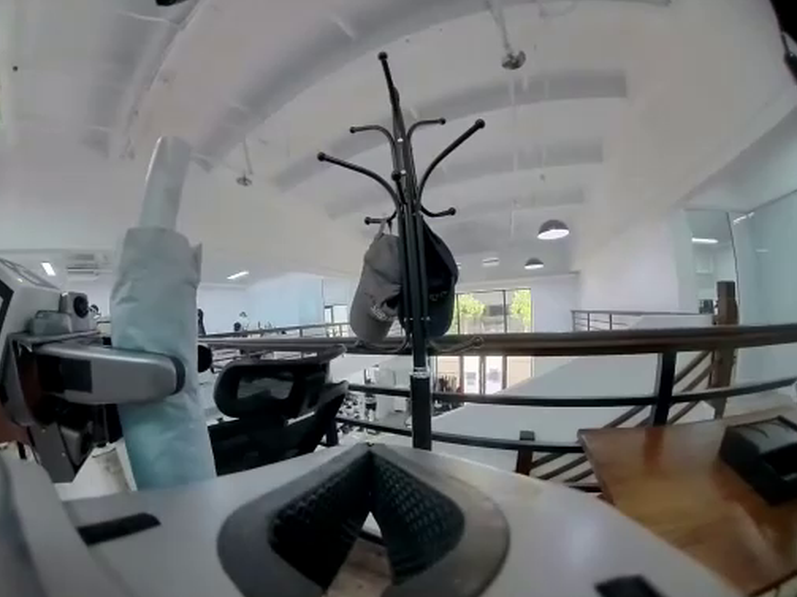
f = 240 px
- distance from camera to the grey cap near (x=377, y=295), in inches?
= 20.8
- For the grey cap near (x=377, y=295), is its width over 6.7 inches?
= nope
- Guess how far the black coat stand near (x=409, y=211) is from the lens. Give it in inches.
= 20.1
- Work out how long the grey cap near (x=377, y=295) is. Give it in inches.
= 10.5
